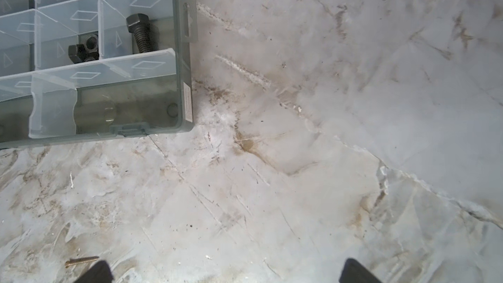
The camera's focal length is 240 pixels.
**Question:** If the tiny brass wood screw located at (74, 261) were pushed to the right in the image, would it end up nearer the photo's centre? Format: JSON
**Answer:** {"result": "yes"}

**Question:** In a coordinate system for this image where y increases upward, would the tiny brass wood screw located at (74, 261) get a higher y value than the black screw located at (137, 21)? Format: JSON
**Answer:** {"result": "no"}

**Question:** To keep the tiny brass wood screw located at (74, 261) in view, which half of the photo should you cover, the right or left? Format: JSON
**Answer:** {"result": "right"}

